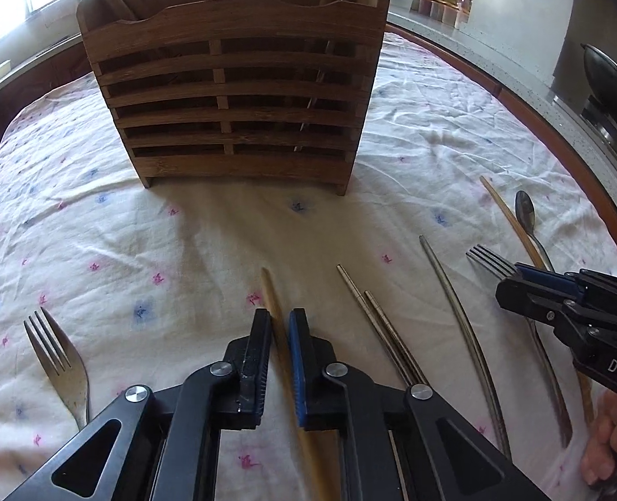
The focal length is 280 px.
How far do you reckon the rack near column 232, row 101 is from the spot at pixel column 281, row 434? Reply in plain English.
About 15.8 centimetres.
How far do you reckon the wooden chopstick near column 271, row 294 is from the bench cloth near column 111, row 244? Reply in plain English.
Close to 10.3 centimetres.
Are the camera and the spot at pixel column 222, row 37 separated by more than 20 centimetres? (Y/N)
N
